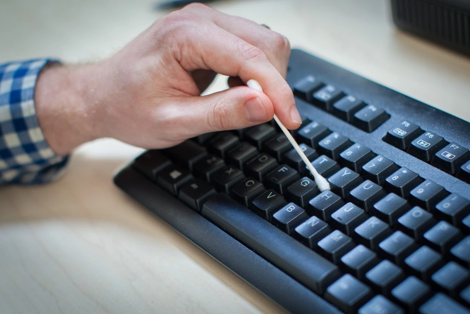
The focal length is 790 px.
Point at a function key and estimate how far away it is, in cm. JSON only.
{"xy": [402, 134], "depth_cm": 42.7}
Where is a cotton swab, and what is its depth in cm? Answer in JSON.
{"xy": [298, 149], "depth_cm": 42.3}
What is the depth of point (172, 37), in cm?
45.0
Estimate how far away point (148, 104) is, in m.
0.45
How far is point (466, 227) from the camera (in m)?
0.38
